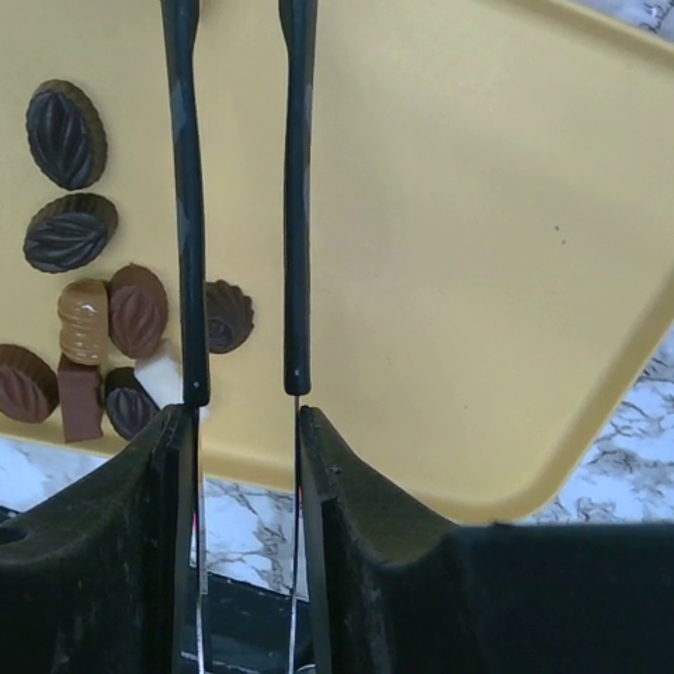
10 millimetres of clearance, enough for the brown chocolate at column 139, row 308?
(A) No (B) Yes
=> (A) No
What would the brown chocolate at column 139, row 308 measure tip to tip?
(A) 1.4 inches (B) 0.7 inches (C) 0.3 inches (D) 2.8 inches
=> (A) 1.4 inches
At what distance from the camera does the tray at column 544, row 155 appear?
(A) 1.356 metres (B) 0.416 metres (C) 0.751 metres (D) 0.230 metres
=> (D) 0.230 metres
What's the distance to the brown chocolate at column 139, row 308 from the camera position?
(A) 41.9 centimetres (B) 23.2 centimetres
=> (B) 23.2 centimetres
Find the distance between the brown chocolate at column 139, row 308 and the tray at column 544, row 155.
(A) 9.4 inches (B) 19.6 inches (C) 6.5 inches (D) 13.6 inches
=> (C) 6.5 inches
